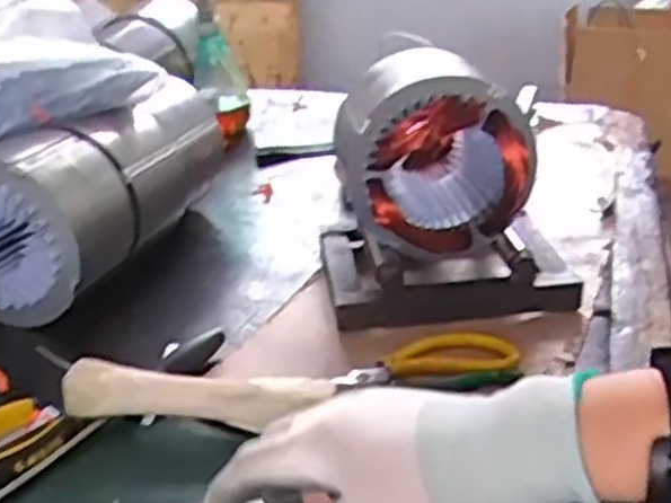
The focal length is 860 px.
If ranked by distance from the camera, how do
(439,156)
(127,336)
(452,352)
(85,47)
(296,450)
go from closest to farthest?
(296,450) → (452,352) → (439,156) → (127,336) → (85,47)

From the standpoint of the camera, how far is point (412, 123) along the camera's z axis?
699 mm

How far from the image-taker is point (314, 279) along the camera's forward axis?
796mm

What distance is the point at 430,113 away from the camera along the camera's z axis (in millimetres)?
699

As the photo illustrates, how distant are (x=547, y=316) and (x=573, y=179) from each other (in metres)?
0.372

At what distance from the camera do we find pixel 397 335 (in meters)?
0.700

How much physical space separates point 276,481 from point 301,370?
0.870 ft

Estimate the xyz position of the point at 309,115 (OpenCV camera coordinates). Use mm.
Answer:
(-39, -201, 1268)

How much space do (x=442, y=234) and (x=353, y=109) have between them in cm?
13.4

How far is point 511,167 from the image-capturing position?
0.719 m

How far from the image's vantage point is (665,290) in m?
0.761

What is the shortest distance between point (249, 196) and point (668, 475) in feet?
2.525

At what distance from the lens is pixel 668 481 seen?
345mm

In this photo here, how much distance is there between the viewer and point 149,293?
879mm

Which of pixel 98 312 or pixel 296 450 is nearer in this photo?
pixel 296 450

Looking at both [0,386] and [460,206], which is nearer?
[0,386]

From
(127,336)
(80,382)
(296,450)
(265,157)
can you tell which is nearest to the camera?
(296,450)

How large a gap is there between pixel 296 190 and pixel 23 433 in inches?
20.15

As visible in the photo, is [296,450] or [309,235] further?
[309,235]

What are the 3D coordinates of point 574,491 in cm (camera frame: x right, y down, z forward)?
(9.9, 9.9, 35.7)

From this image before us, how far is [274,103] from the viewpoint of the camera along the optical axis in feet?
4.255

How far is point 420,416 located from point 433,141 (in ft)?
1.195

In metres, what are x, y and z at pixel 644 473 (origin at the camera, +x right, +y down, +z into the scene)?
(0.124, 0.089, 0.348)
